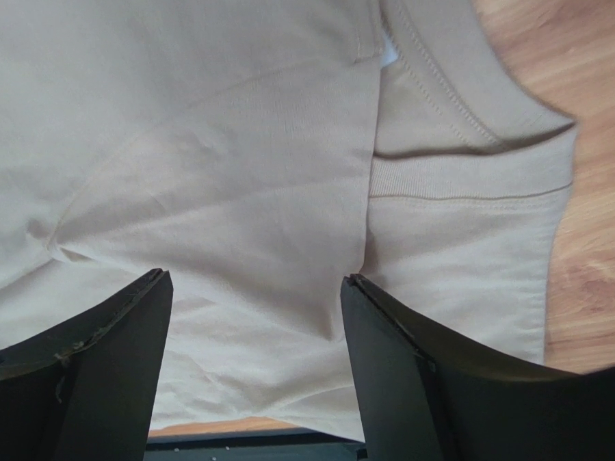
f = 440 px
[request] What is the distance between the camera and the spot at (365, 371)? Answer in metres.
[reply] The depth is 0.116 m.
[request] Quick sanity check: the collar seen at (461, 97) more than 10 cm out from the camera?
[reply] Yes.
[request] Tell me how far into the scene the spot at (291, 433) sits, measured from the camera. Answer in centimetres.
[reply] It's 40.3 cm away.
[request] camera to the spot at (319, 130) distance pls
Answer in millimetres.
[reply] 207 mm.
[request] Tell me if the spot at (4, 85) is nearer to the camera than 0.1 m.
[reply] No.
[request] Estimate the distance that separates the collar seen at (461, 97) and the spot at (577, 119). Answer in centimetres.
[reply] Close to 4.6 cm.
